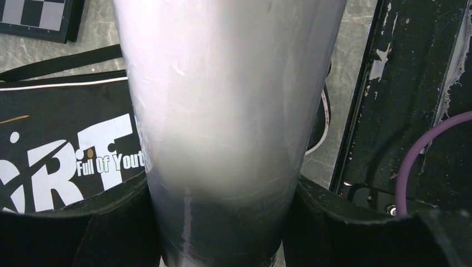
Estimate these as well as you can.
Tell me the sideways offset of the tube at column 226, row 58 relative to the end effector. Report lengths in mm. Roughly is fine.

Lining my fingers up with the tube at column 226, row 58 takes a sideways move of 5 millimeters right.

